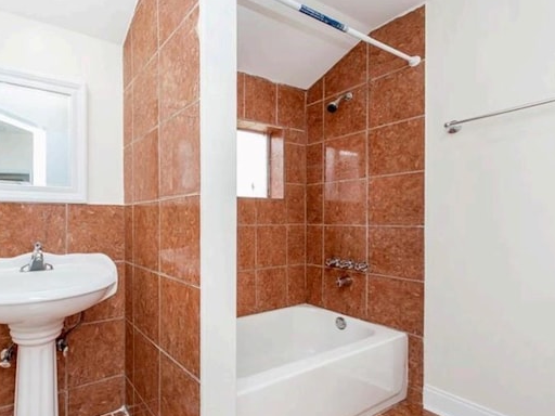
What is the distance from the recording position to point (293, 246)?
2.58 m

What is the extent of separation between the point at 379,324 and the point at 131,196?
5.42ft

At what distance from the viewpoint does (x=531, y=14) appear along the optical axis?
5.23 ft

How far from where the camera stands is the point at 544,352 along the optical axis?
5.01ft

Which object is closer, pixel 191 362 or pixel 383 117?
pixel 191 362

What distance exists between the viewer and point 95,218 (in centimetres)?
179

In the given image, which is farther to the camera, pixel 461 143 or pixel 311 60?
pixel 311 60

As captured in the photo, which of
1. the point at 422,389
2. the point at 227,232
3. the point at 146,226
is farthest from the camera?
the point at 422,389

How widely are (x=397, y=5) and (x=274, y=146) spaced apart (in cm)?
114

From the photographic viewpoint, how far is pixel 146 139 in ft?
5.20

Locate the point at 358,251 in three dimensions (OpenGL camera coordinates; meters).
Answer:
(0.52, -0.29, -2.25)

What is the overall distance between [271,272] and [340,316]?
559 millimetres

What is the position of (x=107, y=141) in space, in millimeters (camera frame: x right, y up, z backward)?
(-959, 376, -1853)

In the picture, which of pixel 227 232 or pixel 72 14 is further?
pixel 72 14

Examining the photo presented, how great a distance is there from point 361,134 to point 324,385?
151 cm

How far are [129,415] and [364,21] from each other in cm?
266

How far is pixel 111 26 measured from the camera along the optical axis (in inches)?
70.2

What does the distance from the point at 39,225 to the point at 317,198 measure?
178cm

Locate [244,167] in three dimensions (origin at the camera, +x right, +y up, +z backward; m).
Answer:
(-0.25, 0.30, -2.50)

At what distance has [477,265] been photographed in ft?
5.70

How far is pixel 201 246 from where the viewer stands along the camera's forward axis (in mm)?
1123

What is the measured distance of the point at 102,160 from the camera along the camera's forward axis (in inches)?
72.1

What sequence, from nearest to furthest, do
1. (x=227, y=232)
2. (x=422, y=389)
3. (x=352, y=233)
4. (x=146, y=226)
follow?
(x=227, y=232) < (x=146, y=226) < (x=422, y=389) < (x=352, y=233)
